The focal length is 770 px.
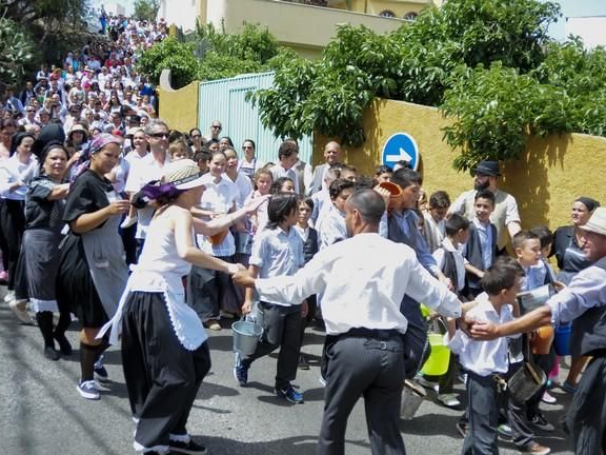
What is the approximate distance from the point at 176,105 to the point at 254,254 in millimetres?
14647

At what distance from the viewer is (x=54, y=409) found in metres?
6.07

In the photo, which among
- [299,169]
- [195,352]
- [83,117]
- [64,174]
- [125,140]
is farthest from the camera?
[83,117]

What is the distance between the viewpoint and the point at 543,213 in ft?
29.7

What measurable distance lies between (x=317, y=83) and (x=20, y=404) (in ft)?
23.9

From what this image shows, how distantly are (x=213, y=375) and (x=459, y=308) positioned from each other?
10.3 ft

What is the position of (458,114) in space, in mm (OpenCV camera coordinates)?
(1932, -1408, 9581)

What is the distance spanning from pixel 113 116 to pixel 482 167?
10.5 metres

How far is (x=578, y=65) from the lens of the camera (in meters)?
11.7

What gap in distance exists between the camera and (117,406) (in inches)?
245

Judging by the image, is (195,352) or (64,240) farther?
(64,240)

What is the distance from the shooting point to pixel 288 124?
40.9ft

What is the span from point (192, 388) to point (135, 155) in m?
5.35

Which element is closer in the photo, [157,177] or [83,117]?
[157,177]

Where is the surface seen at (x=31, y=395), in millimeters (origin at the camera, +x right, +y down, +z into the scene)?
(-2218, 1369, 6346)

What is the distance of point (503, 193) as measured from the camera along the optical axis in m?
8.64

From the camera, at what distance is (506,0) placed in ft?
38.7

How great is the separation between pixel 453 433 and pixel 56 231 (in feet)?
14.0

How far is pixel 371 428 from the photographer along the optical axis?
4.45m

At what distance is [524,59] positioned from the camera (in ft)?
39.3

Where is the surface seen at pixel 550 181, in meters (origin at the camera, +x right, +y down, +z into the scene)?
(2.90, -0.54, 8.98)

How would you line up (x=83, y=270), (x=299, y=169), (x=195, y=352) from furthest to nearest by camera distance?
(x=299, y=169) > (x=83, y=270) > (x=195, y=352)

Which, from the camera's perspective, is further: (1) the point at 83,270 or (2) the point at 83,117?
(2) the point at 83,117
